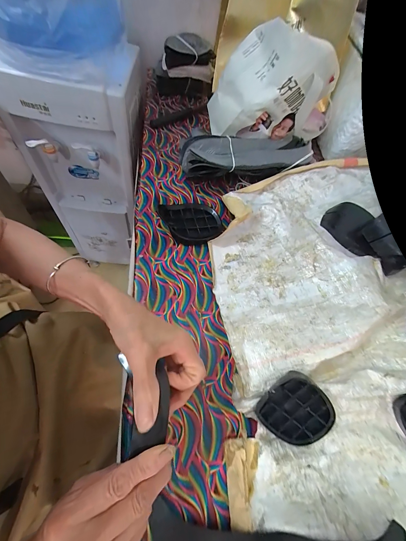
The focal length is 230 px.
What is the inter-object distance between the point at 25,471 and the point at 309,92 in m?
0.829

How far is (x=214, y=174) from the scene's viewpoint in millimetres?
496

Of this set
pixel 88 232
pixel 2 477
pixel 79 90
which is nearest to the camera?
pixel 2 477

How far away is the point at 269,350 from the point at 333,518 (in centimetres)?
20.9

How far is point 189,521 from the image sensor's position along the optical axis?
10.59 inches

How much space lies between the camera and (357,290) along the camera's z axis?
37.7cm

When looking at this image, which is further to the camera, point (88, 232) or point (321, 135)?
point (88, 232)

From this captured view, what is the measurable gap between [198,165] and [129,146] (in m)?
0.250

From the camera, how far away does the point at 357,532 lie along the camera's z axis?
0.276 meters

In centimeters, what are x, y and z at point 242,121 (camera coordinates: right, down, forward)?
(9.2, -34.6, 53.7)

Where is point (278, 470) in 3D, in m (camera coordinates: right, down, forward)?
(0.100, 0.266, 0.306)

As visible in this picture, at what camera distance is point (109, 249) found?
97.8 centimetres

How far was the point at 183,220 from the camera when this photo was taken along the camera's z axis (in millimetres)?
459

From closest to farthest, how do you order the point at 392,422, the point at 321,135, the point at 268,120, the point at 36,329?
the point at 392,422 → the point at 36,329 → the point at 268,120 → the point at 321,135

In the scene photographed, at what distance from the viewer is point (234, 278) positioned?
1.389 ft

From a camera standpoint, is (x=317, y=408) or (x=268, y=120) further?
(x=268, y=120)

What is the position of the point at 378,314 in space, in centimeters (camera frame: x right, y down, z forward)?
(27.0, 6.7, 35.4)

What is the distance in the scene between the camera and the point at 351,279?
1.266ft

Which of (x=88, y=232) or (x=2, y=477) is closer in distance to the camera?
(x=2, y=477)

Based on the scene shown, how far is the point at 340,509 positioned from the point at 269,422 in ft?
0.443

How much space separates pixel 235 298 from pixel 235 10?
72.9 centimetres

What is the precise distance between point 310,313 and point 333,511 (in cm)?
25.1

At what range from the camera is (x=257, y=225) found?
0.496 metres
